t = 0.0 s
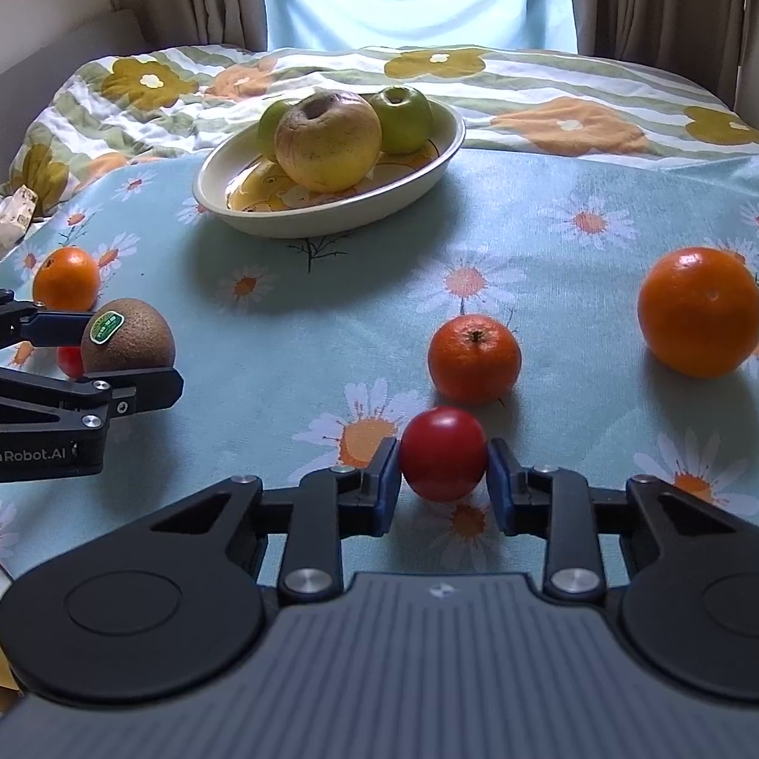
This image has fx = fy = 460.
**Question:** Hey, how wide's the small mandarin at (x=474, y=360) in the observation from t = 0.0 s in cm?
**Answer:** 3.7

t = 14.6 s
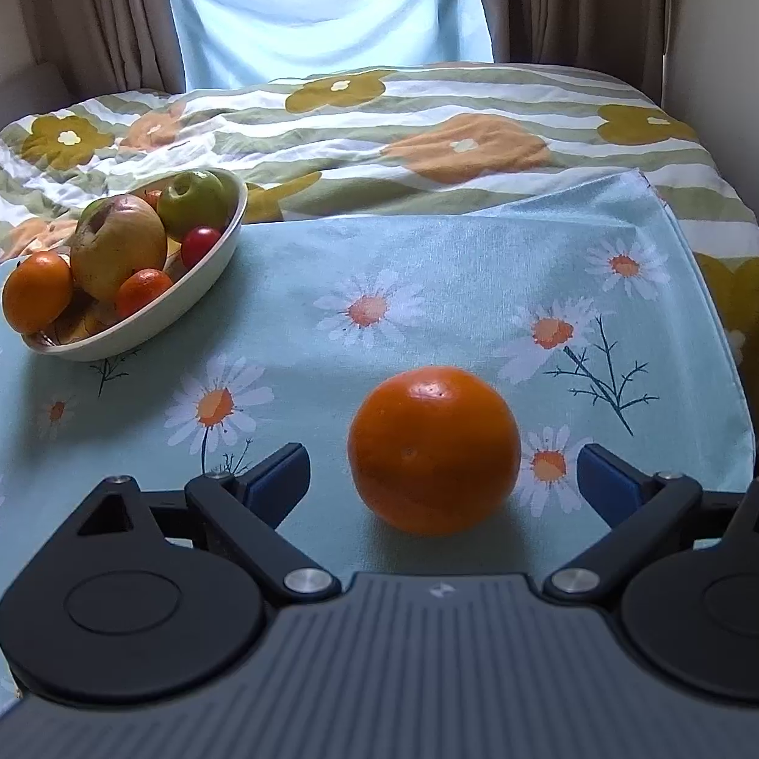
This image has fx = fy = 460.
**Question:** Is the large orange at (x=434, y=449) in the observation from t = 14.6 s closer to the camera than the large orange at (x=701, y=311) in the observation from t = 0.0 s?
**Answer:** yep

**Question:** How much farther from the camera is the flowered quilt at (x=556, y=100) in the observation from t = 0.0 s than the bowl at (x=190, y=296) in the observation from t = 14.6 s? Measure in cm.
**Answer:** 57.8

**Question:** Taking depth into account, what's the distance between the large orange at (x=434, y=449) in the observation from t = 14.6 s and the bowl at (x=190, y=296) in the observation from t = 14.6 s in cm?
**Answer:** 18.3

